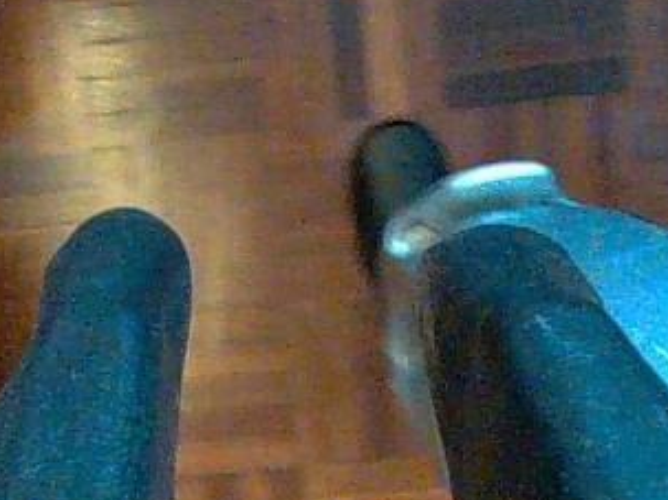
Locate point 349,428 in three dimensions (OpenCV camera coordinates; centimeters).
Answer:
(1.1, 13.4, 67.5)

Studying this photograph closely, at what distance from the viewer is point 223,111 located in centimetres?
62.6

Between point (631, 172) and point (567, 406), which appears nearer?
point (567, 406)

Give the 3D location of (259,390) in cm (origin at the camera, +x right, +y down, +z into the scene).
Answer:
(-5.7, 10.5, 66.4)

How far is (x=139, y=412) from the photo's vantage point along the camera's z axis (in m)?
0.065

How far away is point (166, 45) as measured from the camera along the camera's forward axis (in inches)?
24.17

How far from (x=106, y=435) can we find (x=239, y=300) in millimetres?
593

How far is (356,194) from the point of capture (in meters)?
0.633

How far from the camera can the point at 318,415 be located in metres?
0.671

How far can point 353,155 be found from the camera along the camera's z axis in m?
0.639

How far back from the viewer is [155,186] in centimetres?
63.2

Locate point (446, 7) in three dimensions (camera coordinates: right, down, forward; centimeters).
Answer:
(7.9, -17.2, 62.7)

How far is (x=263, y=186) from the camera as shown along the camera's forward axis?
63.7cm

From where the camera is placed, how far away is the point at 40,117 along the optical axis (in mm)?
614

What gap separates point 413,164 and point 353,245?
0.251 feet

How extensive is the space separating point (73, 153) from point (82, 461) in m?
0.592

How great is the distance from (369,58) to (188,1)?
13.4cm

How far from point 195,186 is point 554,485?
0.583 meters

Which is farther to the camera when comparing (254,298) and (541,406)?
(254,298)

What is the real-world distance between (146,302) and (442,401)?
1.57 inches
